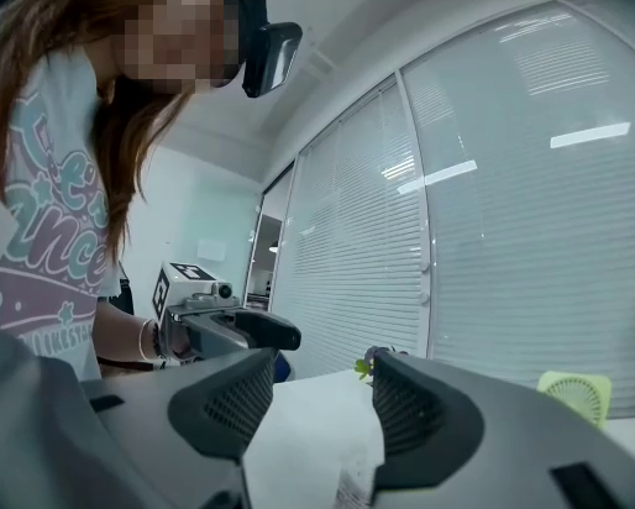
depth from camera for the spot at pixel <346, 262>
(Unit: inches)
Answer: About 33 inches
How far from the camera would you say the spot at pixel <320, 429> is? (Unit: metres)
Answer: About 0.26 metres
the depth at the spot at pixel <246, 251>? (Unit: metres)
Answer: About 2.13 metres
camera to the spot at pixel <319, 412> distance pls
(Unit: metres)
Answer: About 0.32 metres
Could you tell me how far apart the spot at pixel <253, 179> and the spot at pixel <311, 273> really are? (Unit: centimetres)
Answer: About 191 centimetres
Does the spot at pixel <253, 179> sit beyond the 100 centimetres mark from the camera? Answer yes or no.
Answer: Yes
